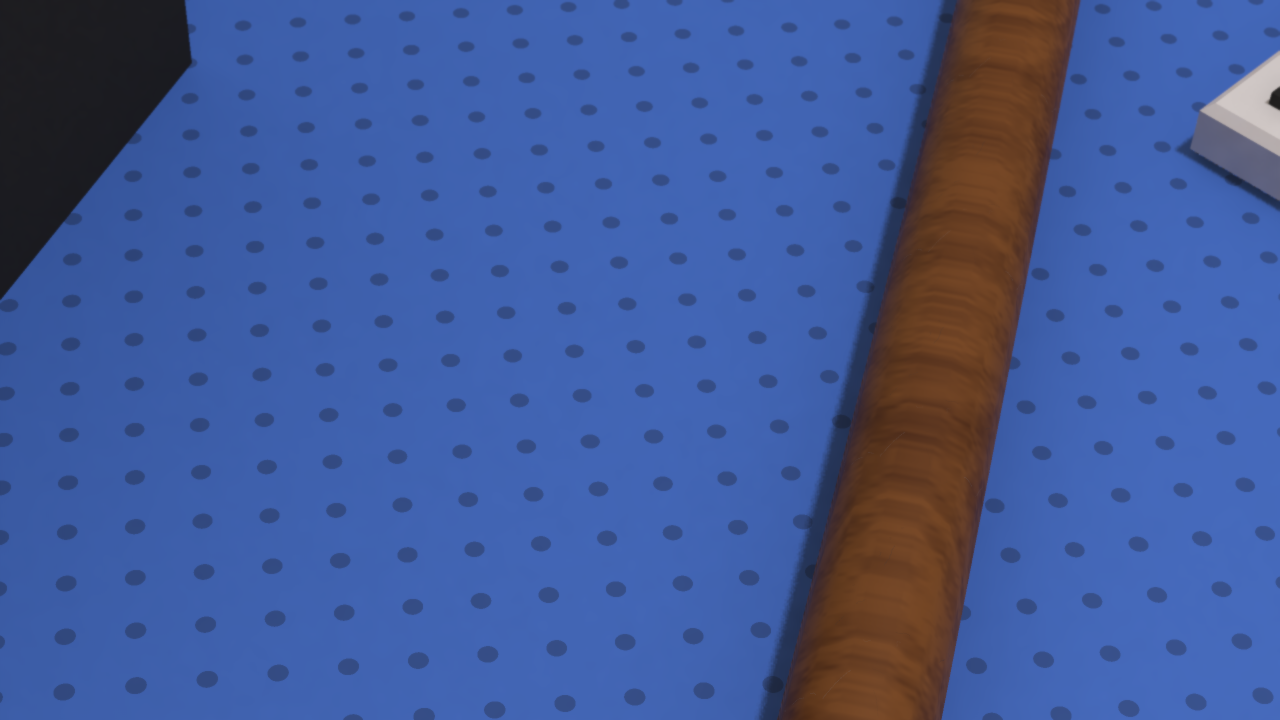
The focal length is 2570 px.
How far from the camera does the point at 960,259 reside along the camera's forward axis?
0.46 meters

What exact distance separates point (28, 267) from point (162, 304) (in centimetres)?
2.8

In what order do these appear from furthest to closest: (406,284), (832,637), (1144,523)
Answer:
(406,284)
(1144,523)
(832,637)

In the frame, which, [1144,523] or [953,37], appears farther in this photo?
[953,37]

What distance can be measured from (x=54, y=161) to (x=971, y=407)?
0.590ft

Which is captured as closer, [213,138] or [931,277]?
[931,277]

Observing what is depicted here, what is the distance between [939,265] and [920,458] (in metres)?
0.05

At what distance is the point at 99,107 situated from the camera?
49.8cm

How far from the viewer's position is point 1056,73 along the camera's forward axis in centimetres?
50.9

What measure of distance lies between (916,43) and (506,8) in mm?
88

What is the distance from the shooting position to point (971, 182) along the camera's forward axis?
1.562ft

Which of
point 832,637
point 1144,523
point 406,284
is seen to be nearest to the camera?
point 832,637

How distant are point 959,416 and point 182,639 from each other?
0.14 metres

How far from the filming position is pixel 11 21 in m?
0.46

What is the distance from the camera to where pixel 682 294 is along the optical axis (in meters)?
0.49

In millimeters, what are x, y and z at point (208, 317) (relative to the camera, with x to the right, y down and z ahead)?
(-80, -8, 480)

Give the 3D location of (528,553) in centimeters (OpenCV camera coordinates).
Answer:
(-1.9, 3.3, 44.2)

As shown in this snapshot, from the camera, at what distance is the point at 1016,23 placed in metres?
0.51

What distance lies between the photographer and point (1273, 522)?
453 millimetres

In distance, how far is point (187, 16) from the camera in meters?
0.54

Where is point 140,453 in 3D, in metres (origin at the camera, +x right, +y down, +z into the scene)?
(-0.088, 0.017, 0.455)

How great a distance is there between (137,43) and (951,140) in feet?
0.53

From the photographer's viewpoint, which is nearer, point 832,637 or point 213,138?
point 832,637
